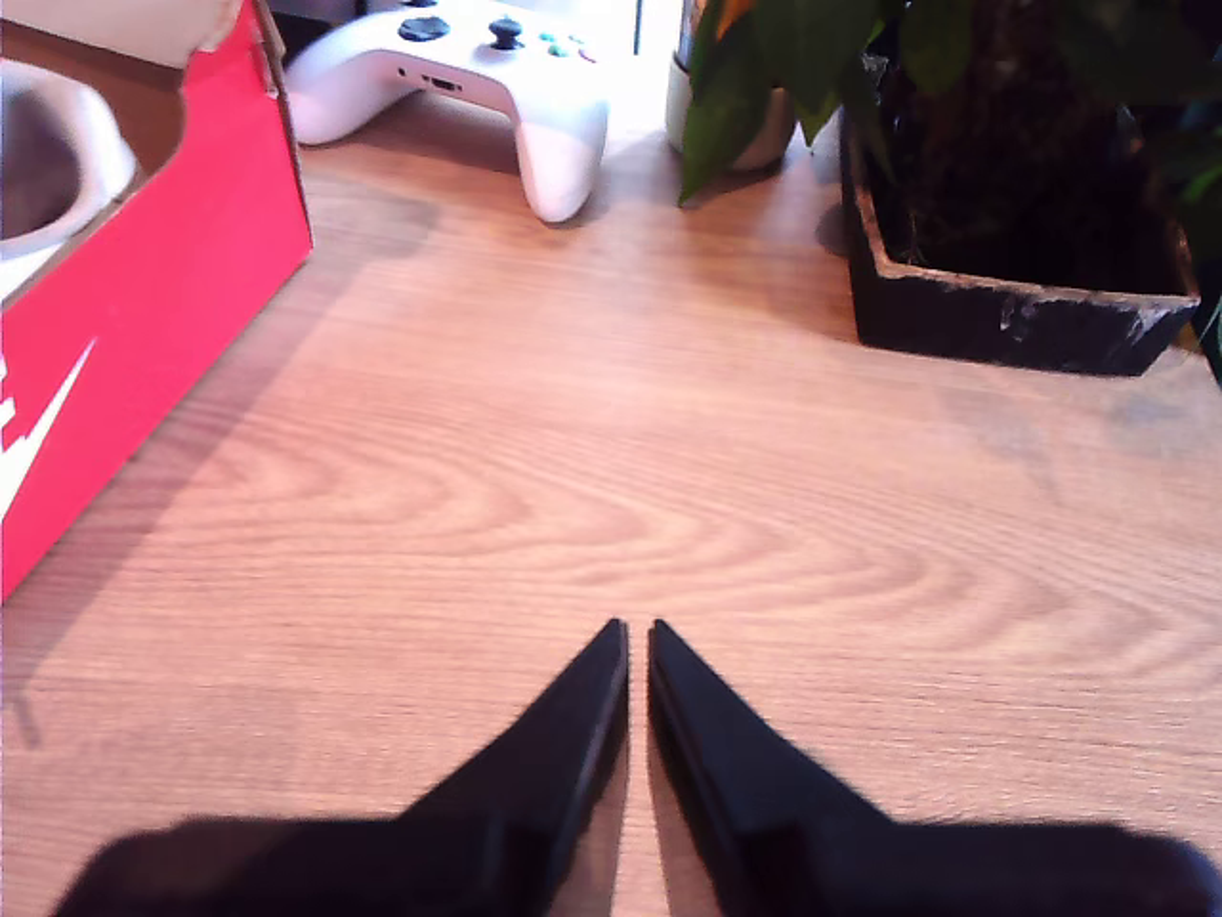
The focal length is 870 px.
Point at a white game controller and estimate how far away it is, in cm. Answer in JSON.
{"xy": [480, 86], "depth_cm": 38.7}
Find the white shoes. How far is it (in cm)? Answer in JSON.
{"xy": [48, 172], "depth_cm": 27.4}
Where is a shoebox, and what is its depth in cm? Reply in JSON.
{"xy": [134, 325], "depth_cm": 27.3}
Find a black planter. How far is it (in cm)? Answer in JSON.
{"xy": [1012, 308], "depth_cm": 32.4}
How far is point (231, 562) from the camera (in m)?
0.27
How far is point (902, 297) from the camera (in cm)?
32.7
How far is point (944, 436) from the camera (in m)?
0.33
